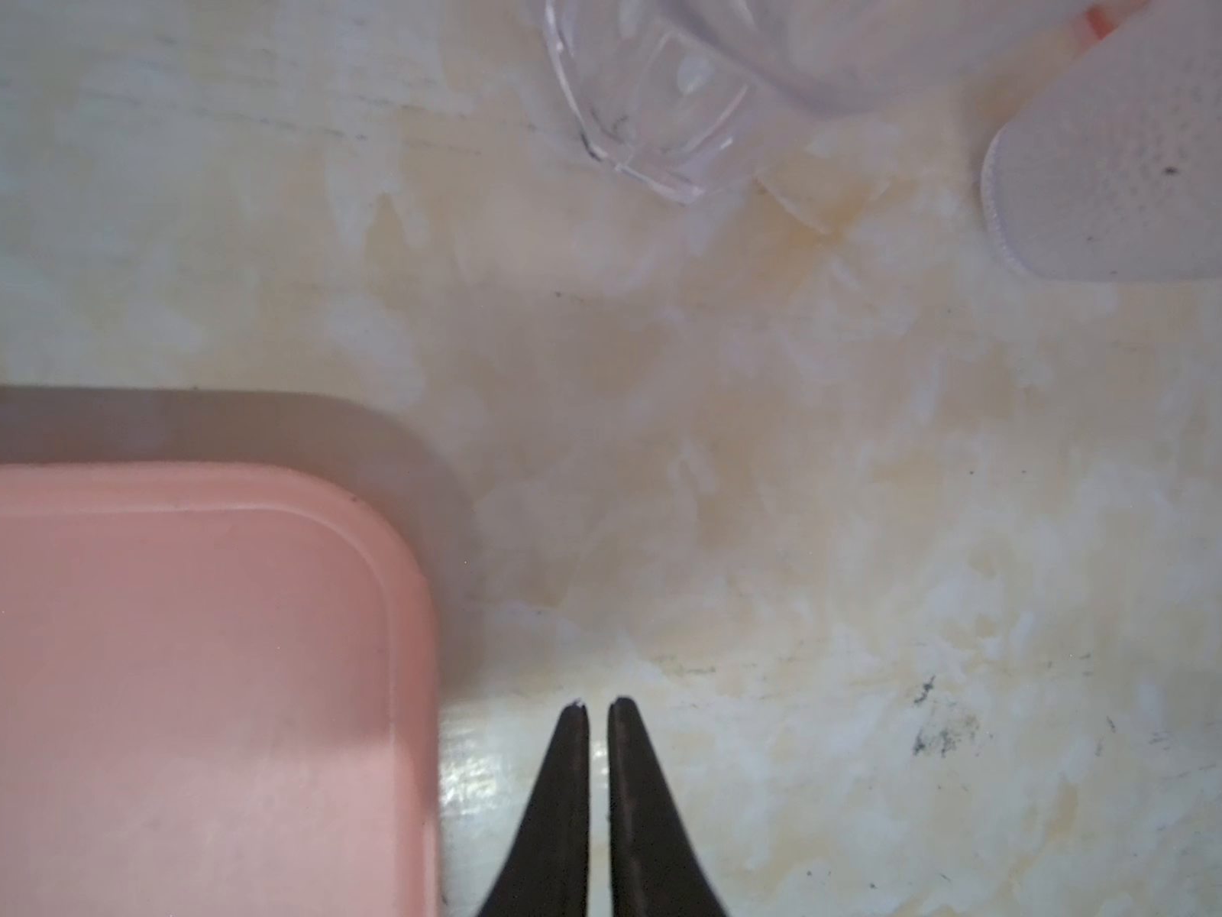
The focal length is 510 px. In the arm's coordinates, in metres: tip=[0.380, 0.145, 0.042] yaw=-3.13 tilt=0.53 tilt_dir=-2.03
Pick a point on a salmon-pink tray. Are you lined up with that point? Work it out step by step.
Salmon-pink tray: at (161, 635)
Spot straight below the gripper: (561, 663)
Error right in the picture ≈ -0.080 m
Error up in the picture ≈ 0.015 m
Picture right, in the arm's axes = (cos(yaw), sin(yaw)) = (cos(-3.13), sin(-3.13)) = (-1.000, -0.012)
Picture up, in the arm's axes = (-sin(yaw), cos(yaw)) = (0.012, -1.000)
Move = error right × picture right + error up × picture up = -0.080 × (-1.000, -0.012) + 0.015 × (0.012, -1.000) = (0.080, -0.014) m
New position = tip + move = (0.380, 0.145) + (0.080, -0.014) = (0.460, 0.131) m
Length of the move = √(0.080² + (-0.014)²) = 0.081 m
Lined up (within 0.02 m)? 0.081 ≥ 0.02, so no
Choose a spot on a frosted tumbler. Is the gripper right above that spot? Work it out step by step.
Frosted tumbler: at (1169, 166)
Spot straight below the gripper: (561, 663)
Error right in the picture ≈ 0.125 m
Error up in the picture ≈ 0.105 m
Picture right, in the arm's axes = (cos(yaw), sin(yaw)) = (cos(-3.13), sin(-3.13)) = (-1.000, -0.012)
Picture up, in the arm's axes = (-sin(yaw), cos(yaw)) = (0.012, -1.000)
Move = error right × picture right + error up × picture up = 0.125 × (-1.000, -0.012) + 0.105 × (0.012, -1.000) = (-0.124, -0.106) m
New position = tip + move = (0.380, 0.145) + (-0.124, -0.106) = (0.256, 0.039) m
Length of the move = √((-0.124)² + (-0.106)²) = 0.163 m
Lined up (within 0.02 m)? 0.163 ≥ 0.02, so no
